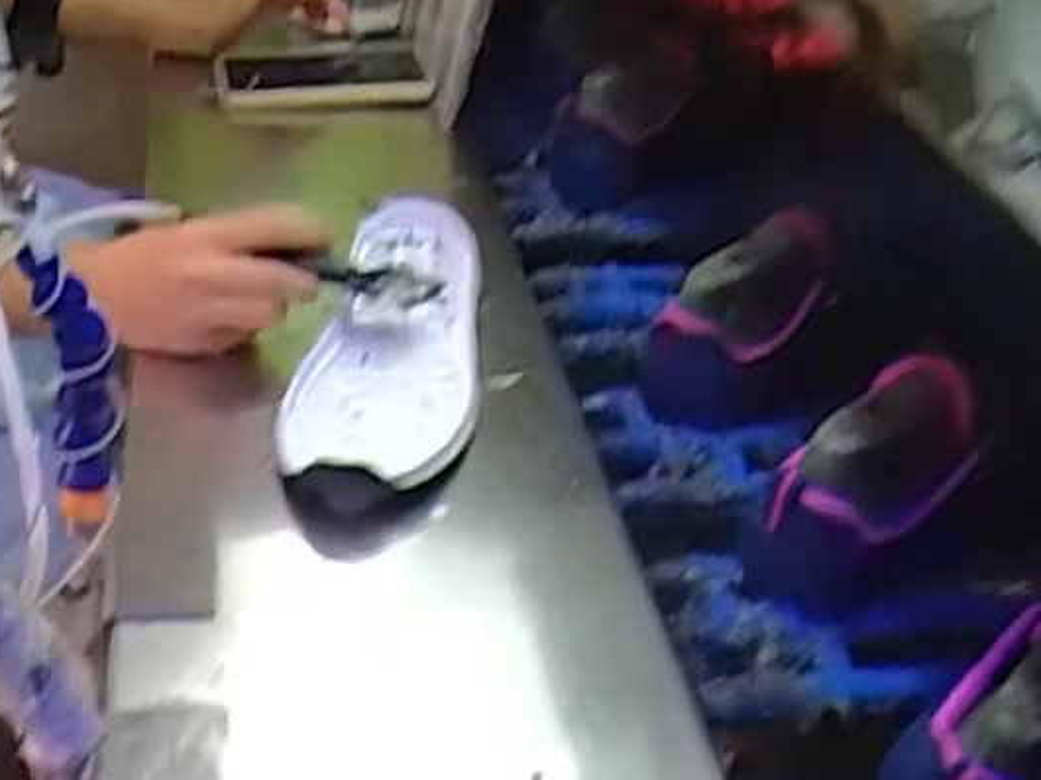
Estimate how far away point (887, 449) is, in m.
0.608
